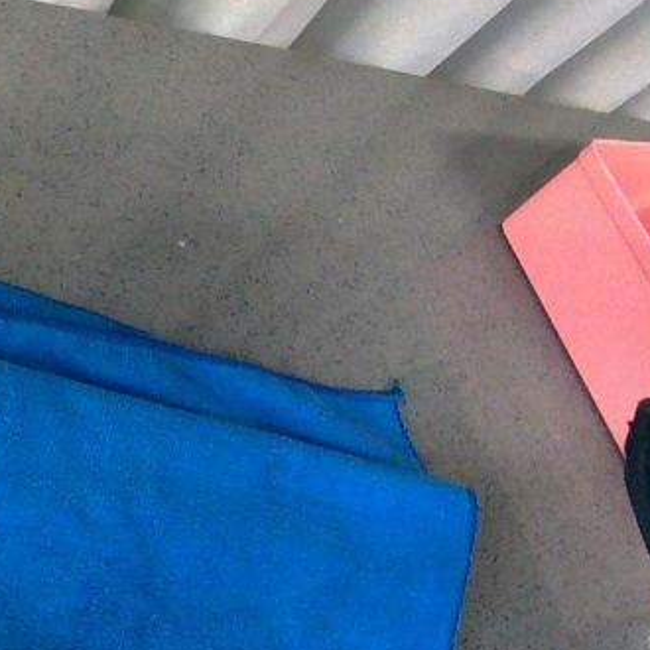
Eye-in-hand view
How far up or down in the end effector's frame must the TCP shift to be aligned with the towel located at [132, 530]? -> Shift 204 mm down.
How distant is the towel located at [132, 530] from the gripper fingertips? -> About 265 mm straight-line.
